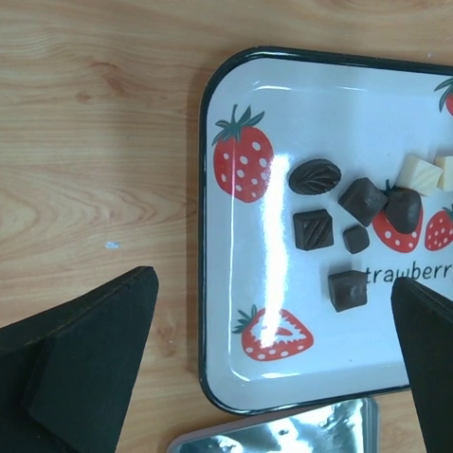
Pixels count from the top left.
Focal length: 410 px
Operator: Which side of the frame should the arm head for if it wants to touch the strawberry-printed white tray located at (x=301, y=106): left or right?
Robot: Right.
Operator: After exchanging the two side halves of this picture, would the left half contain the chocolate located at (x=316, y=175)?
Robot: Yes.
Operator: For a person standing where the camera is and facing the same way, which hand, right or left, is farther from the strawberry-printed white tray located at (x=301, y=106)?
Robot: Left.
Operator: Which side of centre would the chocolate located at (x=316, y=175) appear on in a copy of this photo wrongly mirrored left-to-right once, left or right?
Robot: Left.
